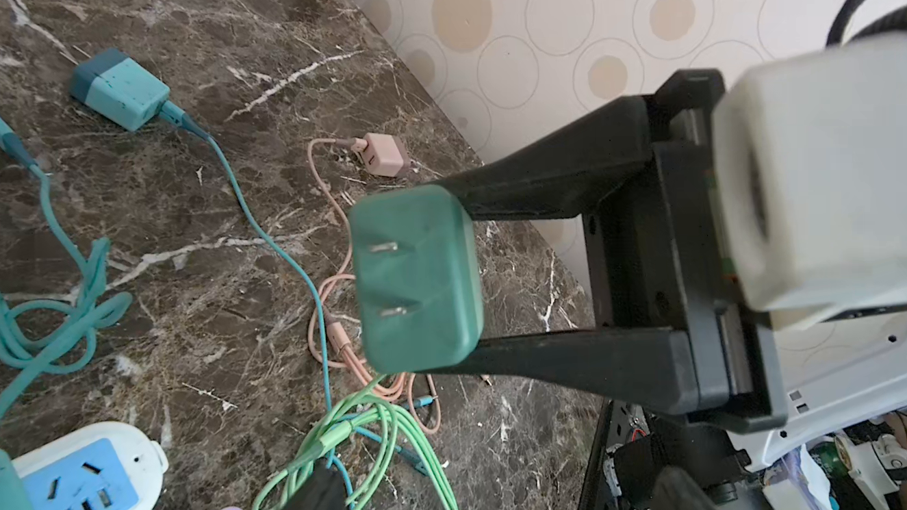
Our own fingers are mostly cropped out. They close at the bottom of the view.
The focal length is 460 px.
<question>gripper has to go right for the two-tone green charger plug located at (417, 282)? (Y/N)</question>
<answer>N.</answer>
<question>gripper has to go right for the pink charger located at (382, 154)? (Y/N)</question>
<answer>N.</answer>
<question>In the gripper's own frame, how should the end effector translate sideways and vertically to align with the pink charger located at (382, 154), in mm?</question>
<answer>To line the gripper up with the pink charger located at (382, 154) in its own frame, it should move 117 millimeters left and 68 millimeters down.</answer>
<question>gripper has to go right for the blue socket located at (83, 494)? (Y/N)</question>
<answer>N.</answer>
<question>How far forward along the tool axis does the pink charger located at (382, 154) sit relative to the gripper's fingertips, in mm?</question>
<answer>Along where the gripper points, the separation between its tips and the pink charger located at (382, 154) is 424 millimeters.</answer>
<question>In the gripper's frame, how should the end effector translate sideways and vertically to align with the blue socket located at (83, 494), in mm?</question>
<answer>The in-plane displacement from the gripper axis to the blue socket located at (83, 494) amounts to 183 millimeters left and 103 millimeters down.</answer>
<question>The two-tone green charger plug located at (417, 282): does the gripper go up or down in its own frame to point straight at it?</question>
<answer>In the end effector's frame, pointing straight at the two-tone green charger plug located at (417, 282) requires the gripper to move up.</answer>
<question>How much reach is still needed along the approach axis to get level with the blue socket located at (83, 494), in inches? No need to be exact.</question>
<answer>The along-axis distance from the fingertips to the blue socket located at (83, 494) works out to 3 inches.</answer>
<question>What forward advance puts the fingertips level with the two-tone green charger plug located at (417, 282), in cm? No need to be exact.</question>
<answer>For the fingertips to be even with the two-tone green charger plug located at (417, 282), the arm must advance 3 centimeters.</answer>
